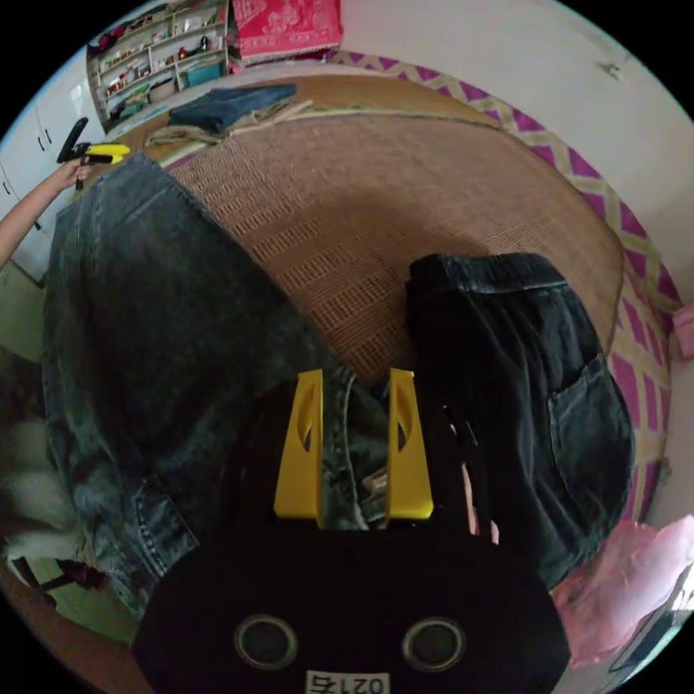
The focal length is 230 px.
Prompt: Give me the depth of the mat seen at (389, 191). Reply in plain English.
Response: Approximately 35.1 cm.

Prompt: Give me the depth of the dark garment seen at (522, 384). Reply in plain English.
Response: Approximately 14.8 cm.

Prompt: Give me the depth of the jeans seen at (146, 324). Reply in plain English.
Response: Approximately 22.0 cm.

Prompt: Give me the depth of point (227, 344). Reply in plain English.
Response: Approximately 21.9 cm.

Prompt: Give me the depth of point (267, 280). Reply in plain English.
Response: Approximately 25.1 cm.

Prompt: Give me the depth of point (161, 272). Reply in plain English.
Response: Approximately 24.7 cm.

Prompt: Please tell me the depth of point (503, 474) as seen from the camera. Reply in plain English.
Response: It's roughly 13.1 cm from the lens.

